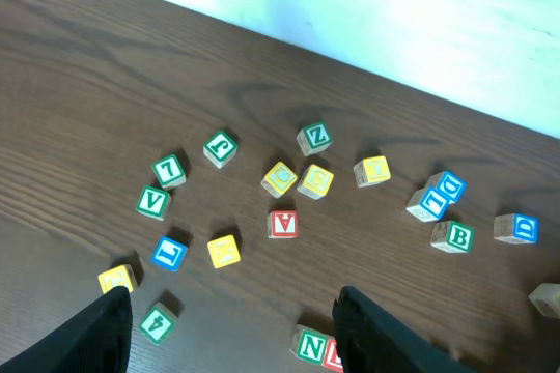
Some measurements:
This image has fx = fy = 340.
Which of the green block seen at column 160, row 320 or the yellow-topped cube seen at column 224, row 254 sits with a smaller gap to the image's lower border? the green block
Would cropping away the right half of this picture keep the blue cube seen at column 171, row 250 in view? yes
Which side border of the image, right or left, has more space between it and the blue cube seen at column 171, row 250? right
From the camera's view, is the claim 'the yellow-edged cube seen at column 116, row 278 is not left of the yellow-topped cube seen at column 224, row 254' mistaken? yes
If you pull the yellow-edged cube seen at column 116, row 278 toward the centre of the photo, on which side of it are you, right or left? right
